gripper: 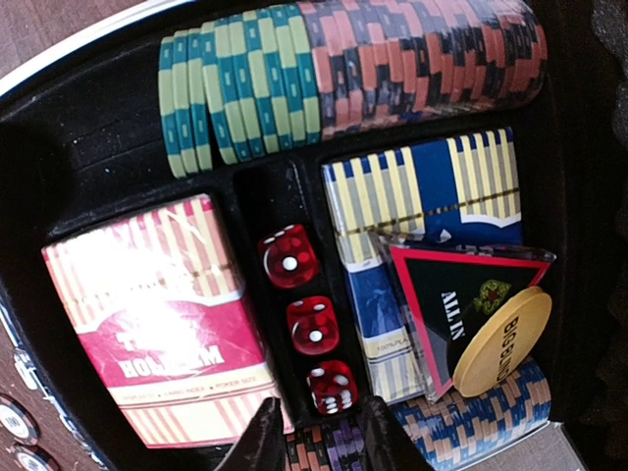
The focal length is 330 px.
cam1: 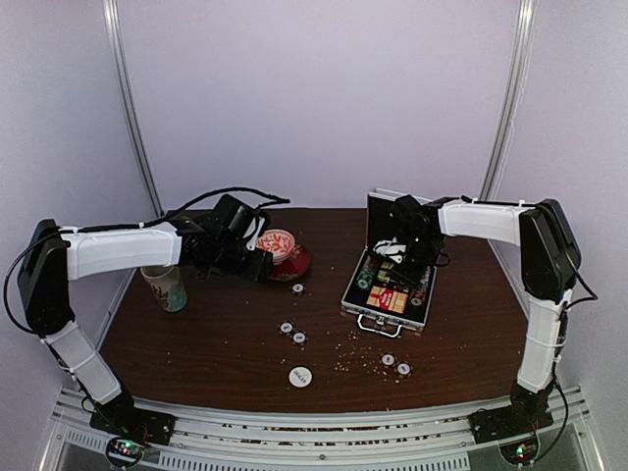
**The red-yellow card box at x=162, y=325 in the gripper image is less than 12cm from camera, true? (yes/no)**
yes

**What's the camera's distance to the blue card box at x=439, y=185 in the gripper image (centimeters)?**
9.4

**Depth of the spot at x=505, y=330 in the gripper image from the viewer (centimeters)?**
9.0

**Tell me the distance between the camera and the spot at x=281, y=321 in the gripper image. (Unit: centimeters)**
11.1

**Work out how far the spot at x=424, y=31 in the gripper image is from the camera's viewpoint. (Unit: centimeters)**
6.6

